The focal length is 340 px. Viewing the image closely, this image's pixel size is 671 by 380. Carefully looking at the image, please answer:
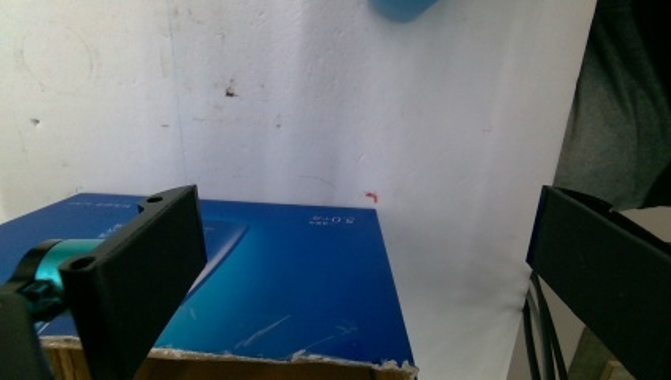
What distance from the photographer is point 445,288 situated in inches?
11.86

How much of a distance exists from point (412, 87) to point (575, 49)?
118 mm

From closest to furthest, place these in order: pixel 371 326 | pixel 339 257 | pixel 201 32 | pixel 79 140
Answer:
pixel 371 326, pixel 339 257, pixel 201 32, pixel 79 140

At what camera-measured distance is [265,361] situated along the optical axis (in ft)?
0.42

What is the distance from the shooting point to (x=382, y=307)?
6.24 inches

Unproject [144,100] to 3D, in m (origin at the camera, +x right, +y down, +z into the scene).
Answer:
(-0.143, -0.067, 0.257)

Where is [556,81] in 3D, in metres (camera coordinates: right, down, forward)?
(0.164, -0.079, 0.250)

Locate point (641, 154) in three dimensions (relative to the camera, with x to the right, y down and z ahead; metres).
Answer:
(0.293, -0.033, 0.323)

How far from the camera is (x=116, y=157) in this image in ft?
0.89

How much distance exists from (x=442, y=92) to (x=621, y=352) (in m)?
0.21

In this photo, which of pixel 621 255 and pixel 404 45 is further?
pixel 404 45

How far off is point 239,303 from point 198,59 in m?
0.18

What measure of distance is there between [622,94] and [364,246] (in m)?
0.30

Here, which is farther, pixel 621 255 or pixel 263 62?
pixel 263 62

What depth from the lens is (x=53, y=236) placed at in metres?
0.21

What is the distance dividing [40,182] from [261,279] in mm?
232

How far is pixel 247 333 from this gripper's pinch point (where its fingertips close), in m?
0.07

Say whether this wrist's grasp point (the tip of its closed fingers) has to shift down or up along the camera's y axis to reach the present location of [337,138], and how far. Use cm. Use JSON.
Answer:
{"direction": "up", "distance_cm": 4.5}

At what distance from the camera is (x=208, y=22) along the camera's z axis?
241 mm

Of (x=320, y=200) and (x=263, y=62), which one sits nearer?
(x=263, y=62)

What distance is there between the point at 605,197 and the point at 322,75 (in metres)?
0.32

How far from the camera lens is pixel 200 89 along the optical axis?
0.833 feet

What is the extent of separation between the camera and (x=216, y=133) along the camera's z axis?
0.864 ft

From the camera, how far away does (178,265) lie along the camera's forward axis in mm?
84

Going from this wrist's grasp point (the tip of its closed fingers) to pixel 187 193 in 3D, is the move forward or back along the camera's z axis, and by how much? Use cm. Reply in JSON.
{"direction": "back", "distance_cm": 2.3}

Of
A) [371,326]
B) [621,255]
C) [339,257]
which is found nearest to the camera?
[621,255]

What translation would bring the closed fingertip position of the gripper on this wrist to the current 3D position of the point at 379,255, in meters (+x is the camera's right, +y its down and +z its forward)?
(0.016, 0.033, 0.094)
